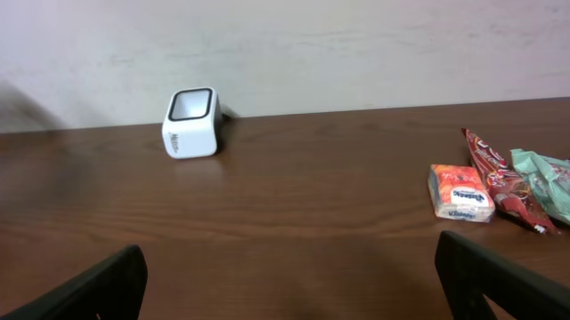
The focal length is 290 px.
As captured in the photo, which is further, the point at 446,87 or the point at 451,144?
the point at 446,87

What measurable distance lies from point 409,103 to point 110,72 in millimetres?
625

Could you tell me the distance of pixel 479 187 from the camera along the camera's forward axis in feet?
1.050

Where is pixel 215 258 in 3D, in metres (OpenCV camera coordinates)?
(-0.071, 0.107, 0.309)

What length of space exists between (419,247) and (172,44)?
0.549 m

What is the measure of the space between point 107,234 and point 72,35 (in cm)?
45.0

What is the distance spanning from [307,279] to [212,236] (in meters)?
0.125

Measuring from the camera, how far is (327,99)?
0.597m

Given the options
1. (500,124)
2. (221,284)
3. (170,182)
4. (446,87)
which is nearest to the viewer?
(221,284)

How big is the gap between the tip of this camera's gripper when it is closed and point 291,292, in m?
0.192

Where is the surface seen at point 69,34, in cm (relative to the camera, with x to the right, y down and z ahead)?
(-42.6, -25.0, 57.2)

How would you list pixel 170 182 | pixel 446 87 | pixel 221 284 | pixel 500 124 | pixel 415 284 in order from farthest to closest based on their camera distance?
1. pixel 446 87
2. pixel 500 124
3. pixel 170 182
4. pixel 221 284
5. pixel 415 284

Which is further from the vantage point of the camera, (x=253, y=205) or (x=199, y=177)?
(x=199, y=177)

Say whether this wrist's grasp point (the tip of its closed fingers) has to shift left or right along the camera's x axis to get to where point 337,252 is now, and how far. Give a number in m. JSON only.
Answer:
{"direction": "right", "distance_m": 0.057}

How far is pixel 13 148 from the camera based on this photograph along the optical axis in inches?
24.53

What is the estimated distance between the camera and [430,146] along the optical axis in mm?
456

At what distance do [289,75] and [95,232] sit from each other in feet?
1.380

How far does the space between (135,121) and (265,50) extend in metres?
0.346

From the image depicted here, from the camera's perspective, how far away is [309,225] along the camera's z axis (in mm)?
336

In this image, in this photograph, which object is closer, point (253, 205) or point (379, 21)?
point (253, 205)

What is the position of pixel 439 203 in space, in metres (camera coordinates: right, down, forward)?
(0.175, 0.050, 0.319)

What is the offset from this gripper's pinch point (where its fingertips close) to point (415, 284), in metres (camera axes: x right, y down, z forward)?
(0.120, 0.079, 0.163)

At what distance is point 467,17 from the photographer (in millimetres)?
498

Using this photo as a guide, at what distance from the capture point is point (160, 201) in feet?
1.329

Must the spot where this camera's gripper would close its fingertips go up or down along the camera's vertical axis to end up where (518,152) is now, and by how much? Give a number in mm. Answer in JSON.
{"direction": "up", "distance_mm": 42}

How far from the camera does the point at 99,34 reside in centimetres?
56.7

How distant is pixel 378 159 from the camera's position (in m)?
0.439
